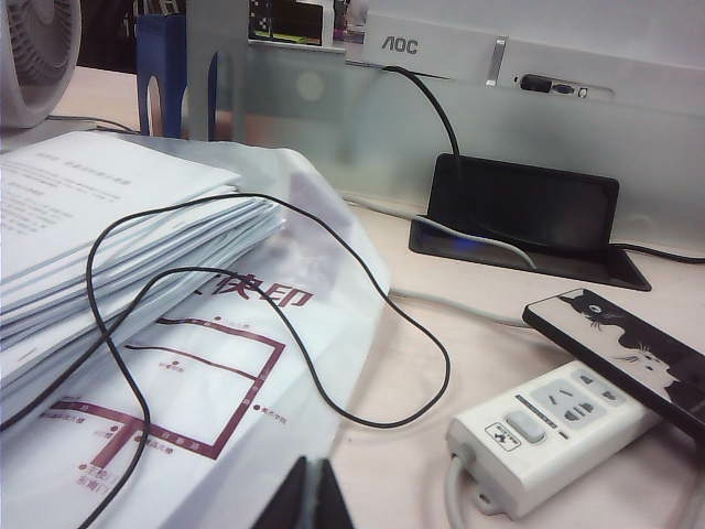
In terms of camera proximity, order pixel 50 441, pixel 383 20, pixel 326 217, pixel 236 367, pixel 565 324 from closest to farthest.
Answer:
pixel 50 441 → pixel 236 367 → pixel 565 324 → pixel 326 217 → pixel 383 20

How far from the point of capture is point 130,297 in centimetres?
31.2

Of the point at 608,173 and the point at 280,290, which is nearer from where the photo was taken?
the point at 280,290

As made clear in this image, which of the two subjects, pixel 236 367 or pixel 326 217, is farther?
pixel 326 217

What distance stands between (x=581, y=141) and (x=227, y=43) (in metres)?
0.440

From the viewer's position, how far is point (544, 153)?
638mm

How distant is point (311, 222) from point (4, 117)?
1.295 ft

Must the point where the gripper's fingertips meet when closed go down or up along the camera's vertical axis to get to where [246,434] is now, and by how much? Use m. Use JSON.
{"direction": "down", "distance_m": 0.056}

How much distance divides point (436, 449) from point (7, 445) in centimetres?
23.2

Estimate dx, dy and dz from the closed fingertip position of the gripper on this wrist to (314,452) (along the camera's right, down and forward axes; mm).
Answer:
(-18, 70, 196)

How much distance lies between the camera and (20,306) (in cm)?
26.6

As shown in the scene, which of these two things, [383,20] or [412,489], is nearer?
[412,489]

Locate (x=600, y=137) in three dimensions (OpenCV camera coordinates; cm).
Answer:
(29.4, -15.9, 62.0)

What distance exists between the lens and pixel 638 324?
15.05 inches

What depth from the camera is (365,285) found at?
1.314 feet

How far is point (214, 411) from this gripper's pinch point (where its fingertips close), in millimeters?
209

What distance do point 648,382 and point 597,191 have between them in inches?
14.34

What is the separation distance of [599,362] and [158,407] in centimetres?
28.1

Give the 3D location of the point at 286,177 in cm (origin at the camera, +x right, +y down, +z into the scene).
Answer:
(-7.4, -8.7, 49.6)

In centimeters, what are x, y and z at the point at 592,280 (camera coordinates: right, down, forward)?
(25.2, 1.6, 54.9)

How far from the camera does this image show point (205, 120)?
1.842ft

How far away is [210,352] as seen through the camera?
1.061ft

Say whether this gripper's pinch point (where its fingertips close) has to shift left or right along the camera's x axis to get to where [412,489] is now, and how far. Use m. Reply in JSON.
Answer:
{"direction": "right", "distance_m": 0.038}

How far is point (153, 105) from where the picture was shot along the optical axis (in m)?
0.563

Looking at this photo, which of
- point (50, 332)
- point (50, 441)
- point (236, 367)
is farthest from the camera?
point (236, 367)

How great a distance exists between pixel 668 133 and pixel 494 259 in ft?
0.893

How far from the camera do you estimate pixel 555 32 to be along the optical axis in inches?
28.58
